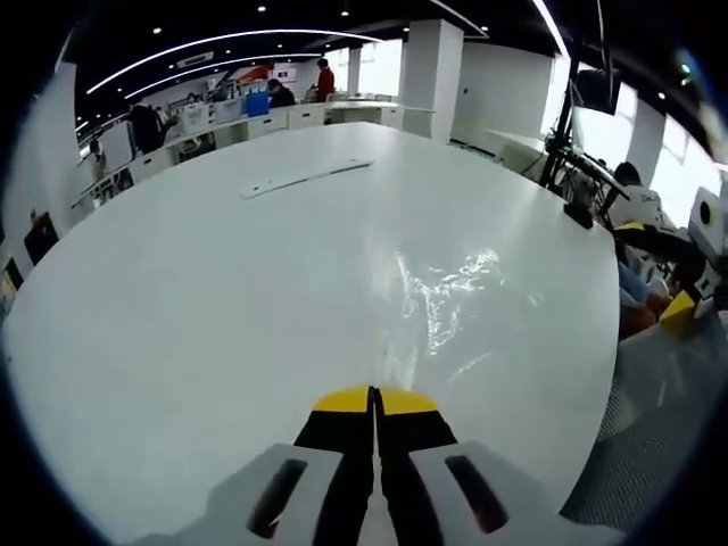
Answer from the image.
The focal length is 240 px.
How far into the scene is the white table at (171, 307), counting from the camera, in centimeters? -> 20.1 cm
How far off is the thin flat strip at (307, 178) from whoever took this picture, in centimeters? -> 44.4 cm
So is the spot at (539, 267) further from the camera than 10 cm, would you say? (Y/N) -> Y
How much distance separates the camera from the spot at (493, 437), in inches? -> 5.4 in
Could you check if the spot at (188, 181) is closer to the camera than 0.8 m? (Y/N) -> Y
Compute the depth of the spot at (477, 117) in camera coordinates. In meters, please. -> 3.172 m
